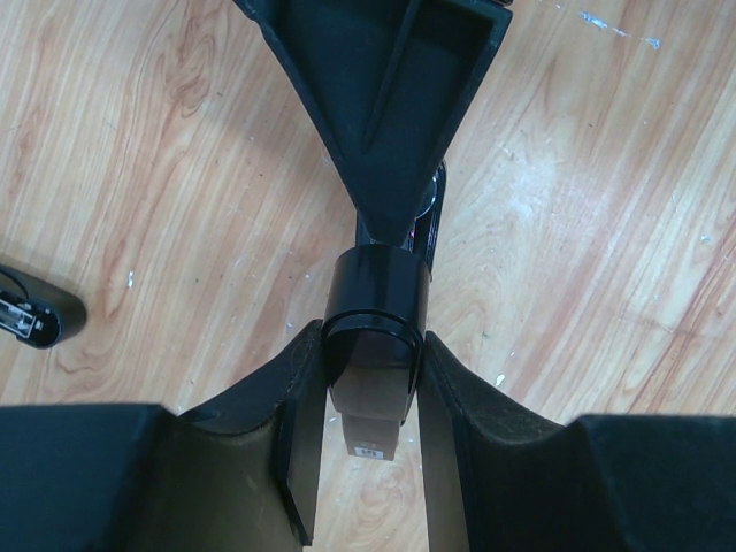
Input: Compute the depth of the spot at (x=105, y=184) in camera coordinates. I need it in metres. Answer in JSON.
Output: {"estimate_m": 0.258}
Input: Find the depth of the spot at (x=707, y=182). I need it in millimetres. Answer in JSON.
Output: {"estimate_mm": 227}
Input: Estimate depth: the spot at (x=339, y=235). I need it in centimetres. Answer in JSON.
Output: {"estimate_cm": 24.7}
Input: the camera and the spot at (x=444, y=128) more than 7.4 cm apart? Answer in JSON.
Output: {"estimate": true}
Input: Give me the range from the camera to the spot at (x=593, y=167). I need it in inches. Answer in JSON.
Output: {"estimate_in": 9.1}
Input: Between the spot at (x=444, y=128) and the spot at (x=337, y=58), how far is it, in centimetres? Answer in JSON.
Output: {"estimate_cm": 3.6}
